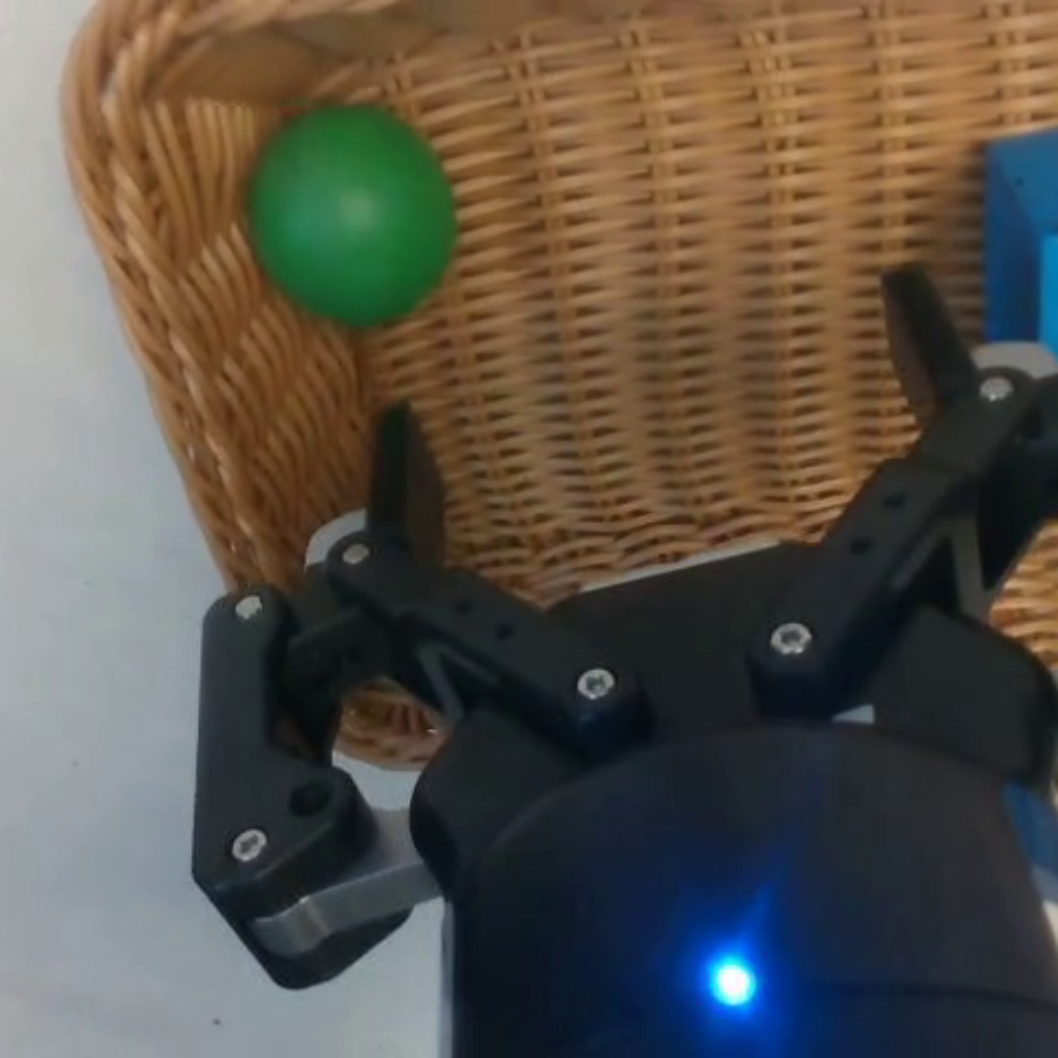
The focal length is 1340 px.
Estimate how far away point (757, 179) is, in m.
0.292
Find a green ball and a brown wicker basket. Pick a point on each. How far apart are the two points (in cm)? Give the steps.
Green ball: pixel (349, 208), depth ≈ 27.1 cm
Brown wicker basket: pixel (644, 373), depth ≈ 32.2 cm
Gap across the image ≈ 7.1 cm
Depth gap = 32.2 − 27.1 = 5.1 cm
Total distance = √(gap across the image² + depth gap²) = √(7.1² + 5.1²) = 8.7 cm
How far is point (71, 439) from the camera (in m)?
0.360
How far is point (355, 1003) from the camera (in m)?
0.506
